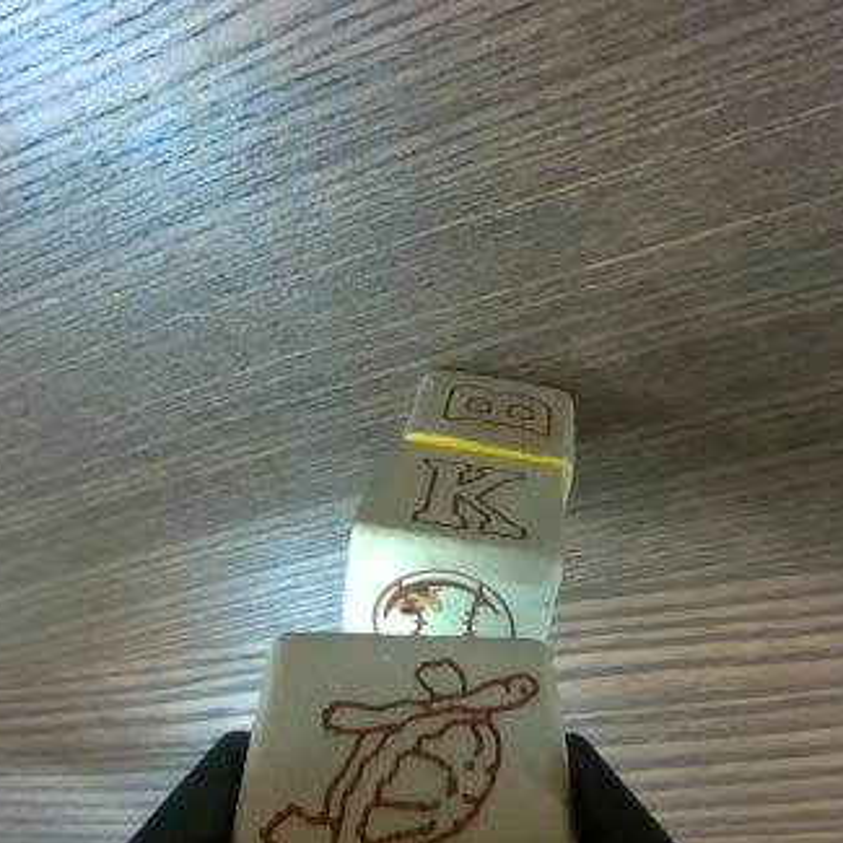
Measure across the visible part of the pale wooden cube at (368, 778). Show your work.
Actual size ≈ 3.0 cm
Edge pixels: (244, 774), (565, 786)
Size in pixels = √((565 − 244)² + (786 − 774)²) = 321 px
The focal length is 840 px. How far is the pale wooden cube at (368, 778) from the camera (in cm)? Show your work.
Distance from the camera = focal length × actual size / size in pixels = 840 × 3.0 / 321 = 7.9 cm
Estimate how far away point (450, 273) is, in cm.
16.0
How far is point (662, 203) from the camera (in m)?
0.147
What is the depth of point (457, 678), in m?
0.086
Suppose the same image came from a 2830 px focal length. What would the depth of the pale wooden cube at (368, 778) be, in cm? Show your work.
Distance from the camera = focal length × actual size / size in pixels = 2830 × 3.0 / 321 = 26.4 cm
